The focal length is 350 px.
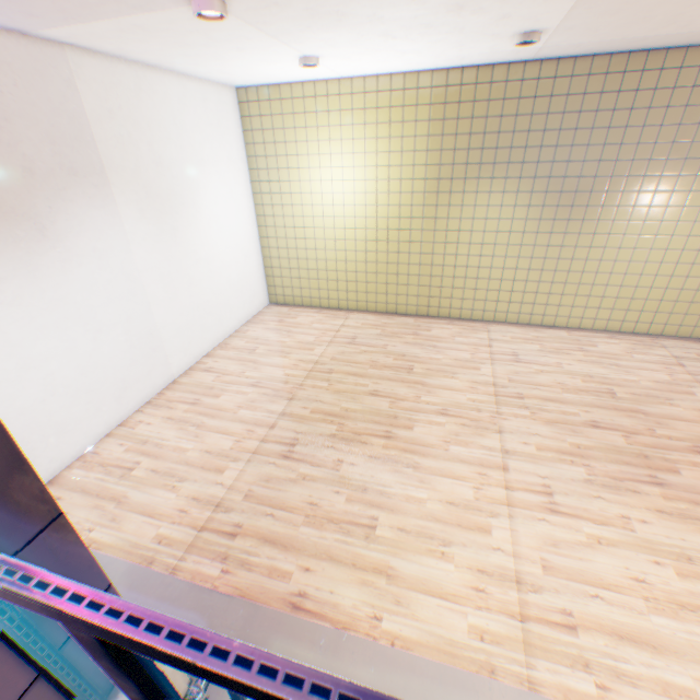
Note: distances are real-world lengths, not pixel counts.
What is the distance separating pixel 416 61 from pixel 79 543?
6.56 m

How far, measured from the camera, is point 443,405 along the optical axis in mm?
5164

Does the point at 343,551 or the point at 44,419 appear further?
the point at 44,419

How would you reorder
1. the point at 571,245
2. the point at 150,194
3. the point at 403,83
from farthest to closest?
the point at 571,245, the point at 403,83, the point at 150,194

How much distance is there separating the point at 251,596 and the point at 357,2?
517cm

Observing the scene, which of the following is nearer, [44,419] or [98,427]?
[44,419]

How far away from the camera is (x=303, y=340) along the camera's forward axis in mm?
7082

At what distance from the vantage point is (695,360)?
599cm

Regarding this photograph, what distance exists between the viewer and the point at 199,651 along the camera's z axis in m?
0.80

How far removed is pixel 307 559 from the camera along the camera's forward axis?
3.27m

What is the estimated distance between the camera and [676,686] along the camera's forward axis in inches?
95.7

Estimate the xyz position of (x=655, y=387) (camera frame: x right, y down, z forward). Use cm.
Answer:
(468, 58, 536)

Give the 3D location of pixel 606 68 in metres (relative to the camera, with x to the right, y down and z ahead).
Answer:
(3.80, -4.18, 5.19)

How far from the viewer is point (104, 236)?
4484 mm

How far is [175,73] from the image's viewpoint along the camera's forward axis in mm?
5281

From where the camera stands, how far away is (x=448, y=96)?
5.86 meters

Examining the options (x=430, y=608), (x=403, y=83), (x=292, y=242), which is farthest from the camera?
(x=292, y=242)

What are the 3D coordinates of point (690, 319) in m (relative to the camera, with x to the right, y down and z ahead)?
(6.30, -0.56, 6.47)

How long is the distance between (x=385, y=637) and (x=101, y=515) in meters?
3.15

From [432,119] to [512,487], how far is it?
5.95 metres

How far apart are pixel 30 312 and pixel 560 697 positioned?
19.0ft

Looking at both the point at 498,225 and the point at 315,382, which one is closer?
the point at 315,382

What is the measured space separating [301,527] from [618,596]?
2818mm
